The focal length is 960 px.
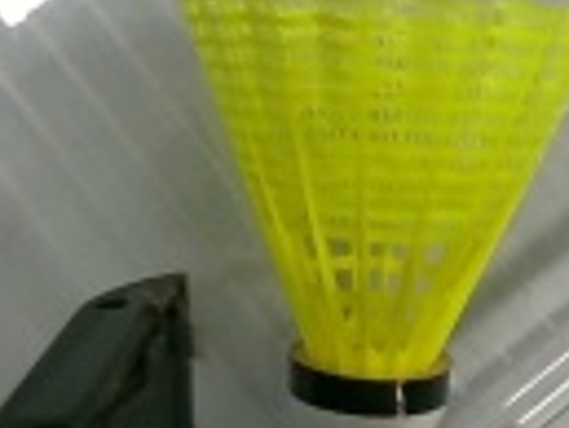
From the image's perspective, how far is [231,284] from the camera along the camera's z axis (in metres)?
0.181

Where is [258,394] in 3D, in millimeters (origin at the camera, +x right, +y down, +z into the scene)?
(-5, 34, 179)

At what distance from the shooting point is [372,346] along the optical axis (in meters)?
0.144

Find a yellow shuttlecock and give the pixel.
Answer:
[390,205]

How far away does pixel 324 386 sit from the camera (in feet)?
0.483

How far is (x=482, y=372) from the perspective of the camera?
0.595 ft

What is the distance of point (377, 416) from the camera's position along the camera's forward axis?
14.8cm

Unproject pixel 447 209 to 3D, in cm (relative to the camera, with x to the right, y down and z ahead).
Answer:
(2.4, 0.0, 14.0)

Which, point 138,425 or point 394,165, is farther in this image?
point 394,165

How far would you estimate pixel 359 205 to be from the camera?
0.141 m

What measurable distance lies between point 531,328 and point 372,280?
5.4 cm

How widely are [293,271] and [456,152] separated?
1.20 inches

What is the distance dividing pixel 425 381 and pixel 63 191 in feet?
0.254

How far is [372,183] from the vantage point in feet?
0.460

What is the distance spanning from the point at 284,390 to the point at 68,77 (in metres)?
0.070

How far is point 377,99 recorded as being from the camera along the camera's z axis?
0.138 m
